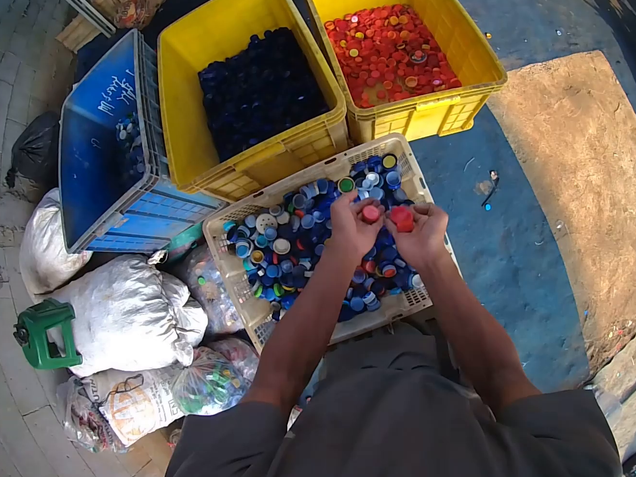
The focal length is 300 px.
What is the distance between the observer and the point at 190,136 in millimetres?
729

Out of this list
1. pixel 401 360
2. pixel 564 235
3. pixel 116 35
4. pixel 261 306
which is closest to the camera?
pixel 401 360

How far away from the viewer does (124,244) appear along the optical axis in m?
0.787

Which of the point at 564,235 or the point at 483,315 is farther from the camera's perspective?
the point at 564,235

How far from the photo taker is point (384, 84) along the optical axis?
0.891 metres

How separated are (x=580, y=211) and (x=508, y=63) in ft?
3.250

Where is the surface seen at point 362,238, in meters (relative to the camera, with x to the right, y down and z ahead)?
(0.072, 0.000, 0.470)

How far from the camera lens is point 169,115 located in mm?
658

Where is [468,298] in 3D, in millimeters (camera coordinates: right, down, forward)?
(212, 89, 378)

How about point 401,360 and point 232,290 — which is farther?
point 232,290

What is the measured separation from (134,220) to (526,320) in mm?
1684

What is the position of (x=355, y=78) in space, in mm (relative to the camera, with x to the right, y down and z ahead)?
(120, -554, 915)

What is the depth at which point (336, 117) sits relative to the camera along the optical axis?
0.570m

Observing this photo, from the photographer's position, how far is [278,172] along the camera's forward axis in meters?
0.751

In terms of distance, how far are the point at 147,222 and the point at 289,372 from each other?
2.092ft

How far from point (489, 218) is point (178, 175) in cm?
134.7

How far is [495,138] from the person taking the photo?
4.184 ft

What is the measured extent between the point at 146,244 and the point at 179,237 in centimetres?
44.2

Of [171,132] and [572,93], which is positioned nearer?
[171,132]

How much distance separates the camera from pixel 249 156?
578 millimetres

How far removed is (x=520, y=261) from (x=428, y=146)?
0.746 m

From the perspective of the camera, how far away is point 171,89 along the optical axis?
701mm

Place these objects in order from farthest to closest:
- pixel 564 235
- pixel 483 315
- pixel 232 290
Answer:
1. pixel 564 235
2. pixel 232 290
3. pixel 483 315
